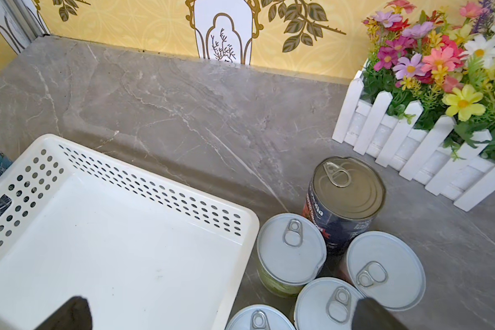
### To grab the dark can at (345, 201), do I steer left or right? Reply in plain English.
In the photo, the dark can at (345, 201) is found to the right of the gripper.

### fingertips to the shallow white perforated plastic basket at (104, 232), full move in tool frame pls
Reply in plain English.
Using the gripper's own axes, the move from the fingertips to the shallow white perforated plastic basket at (104, 232) is 163 millimetres to the left, 187 millimetres down and 248 millimetres forward.

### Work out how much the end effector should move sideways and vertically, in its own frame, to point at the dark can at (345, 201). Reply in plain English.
To center the dark can at (345, 201) on the tool axis, the gripper moves 130 millimetres to the right and 82 millimetres down.

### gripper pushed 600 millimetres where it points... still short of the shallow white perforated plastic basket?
Nope

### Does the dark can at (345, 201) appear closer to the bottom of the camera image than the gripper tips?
Nope.

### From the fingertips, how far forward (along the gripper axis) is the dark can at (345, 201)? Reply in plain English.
Along the gripper's pointing direction, the dark can at (345, 201) lies ahead of the fingertips by 175 millimetres.

